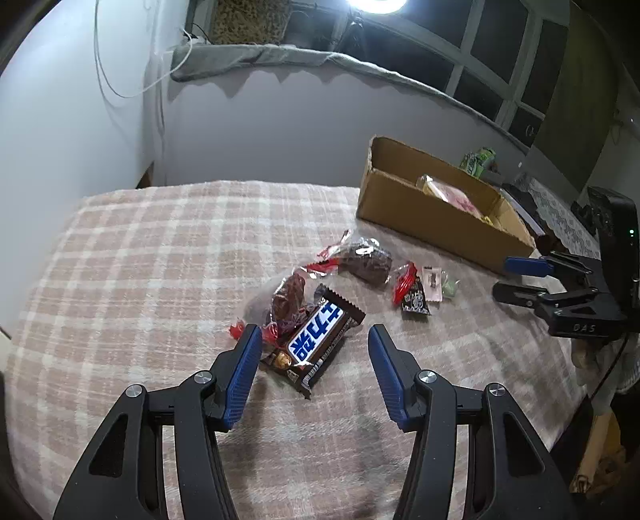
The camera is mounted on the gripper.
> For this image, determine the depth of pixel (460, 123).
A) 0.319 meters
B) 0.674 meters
B) 0.674 meters
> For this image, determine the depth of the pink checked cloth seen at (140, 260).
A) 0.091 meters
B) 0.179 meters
B) 0.179 meters
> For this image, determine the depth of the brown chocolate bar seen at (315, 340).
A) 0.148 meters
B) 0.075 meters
A) 0.148 meters
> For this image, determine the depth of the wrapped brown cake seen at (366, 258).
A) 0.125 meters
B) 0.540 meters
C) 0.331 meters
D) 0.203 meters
D) 0.203 meters
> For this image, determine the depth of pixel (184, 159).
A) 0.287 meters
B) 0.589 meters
B) 0.589 meters
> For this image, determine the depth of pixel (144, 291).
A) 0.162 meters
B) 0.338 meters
A) 0.162 meters
